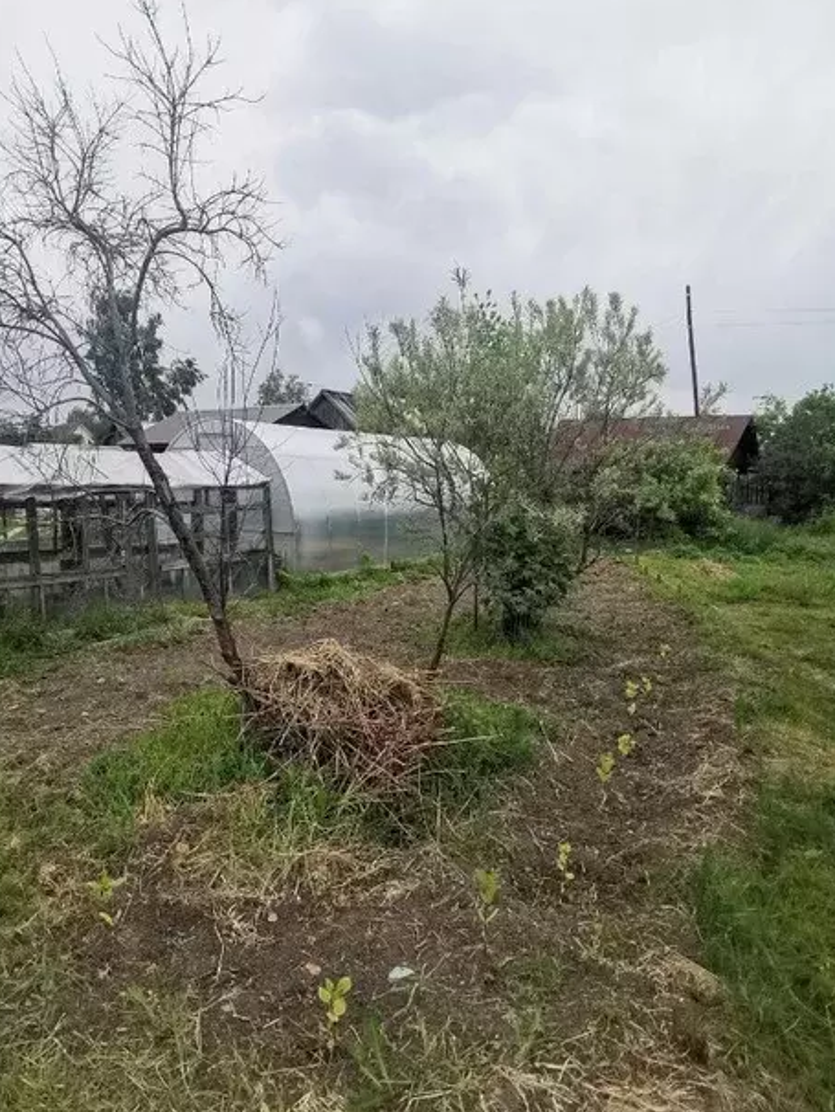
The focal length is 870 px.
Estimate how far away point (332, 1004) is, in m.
2.82
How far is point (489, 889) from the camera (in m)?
3.56
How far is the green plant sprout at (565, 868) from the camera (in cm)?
377.7
